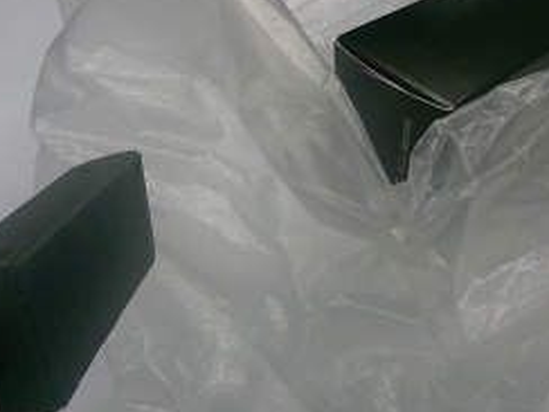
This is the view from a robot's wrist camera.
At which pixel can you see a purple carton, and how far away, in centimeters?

This photo doesn't show any purple carton.

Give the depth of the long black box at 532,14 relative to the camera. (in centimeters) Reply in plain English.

The distance from the camera to the long black box at 532,14 comes out to 14.6 centimetres.

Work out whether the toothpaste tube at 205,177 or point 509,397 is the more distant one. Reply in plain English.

I don't see the toothpaste tube anywhere in the frame.

